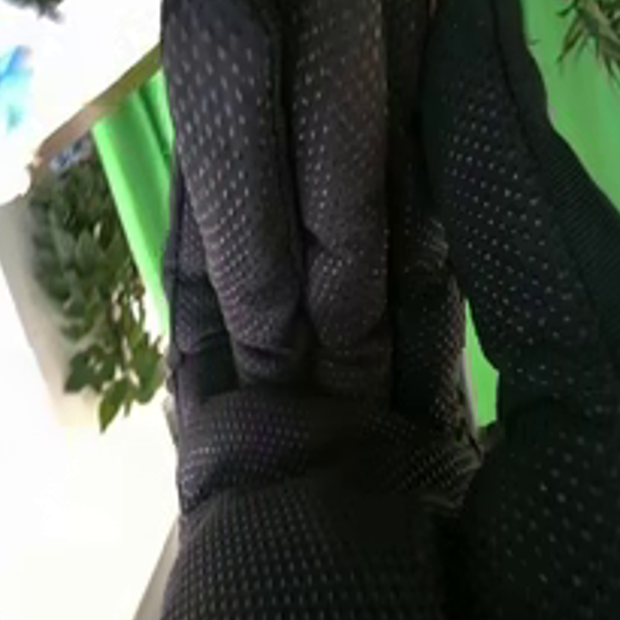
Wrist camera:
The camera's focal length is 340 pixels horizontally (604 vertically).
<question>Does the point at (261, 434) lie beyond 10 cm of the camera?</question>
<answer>No.</answer>
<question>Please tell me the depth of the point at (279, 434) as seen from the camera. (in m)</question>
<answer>Roughly 0.082 m.</answer>
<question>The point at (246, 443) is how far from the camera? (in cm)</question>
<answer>Roughly 8.2 cm.</answer>
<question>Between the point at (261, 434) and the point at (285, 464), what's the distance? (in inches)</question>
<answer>Roughly 0.3 in.</answer>
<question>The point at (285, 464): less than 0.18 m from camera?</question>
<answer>Yes.</answer>
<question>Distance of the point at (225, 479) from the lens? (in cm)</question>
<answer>Roughly 8.3 cm.</answer>
